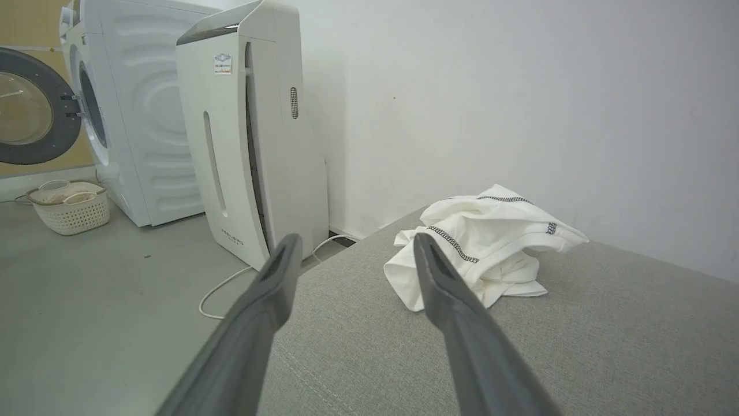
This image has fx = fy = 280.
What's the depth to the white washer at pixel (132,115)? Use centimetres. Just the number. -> 113.8
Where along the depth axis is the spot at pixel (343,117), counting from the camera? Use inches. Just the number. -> 40.7
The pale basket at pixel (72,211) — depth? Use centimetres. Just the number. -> 119.3
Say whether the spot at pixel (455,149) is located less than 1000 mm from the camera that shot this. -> Yep.
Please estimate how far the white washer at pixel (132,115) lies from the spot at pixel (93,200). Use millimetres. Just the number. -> 460
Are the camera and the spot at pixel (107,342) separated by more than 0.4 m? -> Yep.
